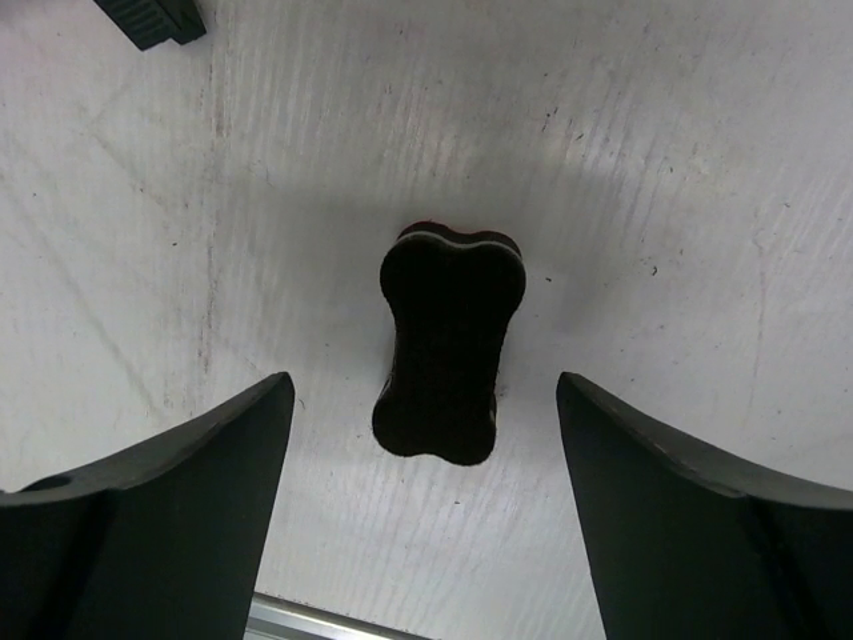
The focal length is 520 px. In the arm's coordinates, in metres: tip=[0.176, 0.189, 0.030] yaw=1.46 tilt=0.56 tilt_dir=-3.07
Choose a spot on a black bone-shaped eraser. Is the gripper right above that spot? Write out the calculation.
Black bone-shaped eraser: at (451, 286)
Where the gripper would land: (425, 380)
Offset right in the image ≈ 0.007 m
Offset up in the image ≈ 0.029 m
Image right, in the arm's axes = (cos(yaw), sin(yaw)) = (cos(1.46), sin(1.46)) = (0.111, 0.994)
Image up, in the arm's axes = (-sin(yaw), cos(yaw)) = (-0.994, 0.111)
Move = offset right × image right + offset up × image up = 0.007 × (0.111, 0.994) + 0.029 × (-0.994, 0.111) = (-0.028, 0.010) m
Target = tip + move = (0.176, 0.189) + (-0.028, 0.010) = (0.148, 0.199) m
Length of the move = √((-0.028)² + 0.010²) = 0.030 m
Lined up (within 0.02 m)? 0.030 ≥ 0.02, so no
